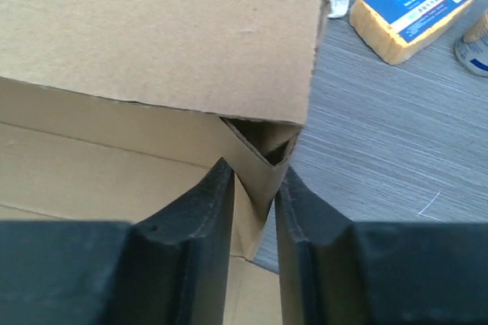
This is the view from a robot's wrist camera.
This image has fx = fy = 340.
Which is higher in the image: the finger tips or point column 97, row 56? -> point column 97, row 56
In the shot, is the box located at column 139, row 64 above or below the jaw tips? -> above
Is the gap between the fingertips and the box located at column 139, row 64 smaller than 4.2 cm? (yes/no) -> no
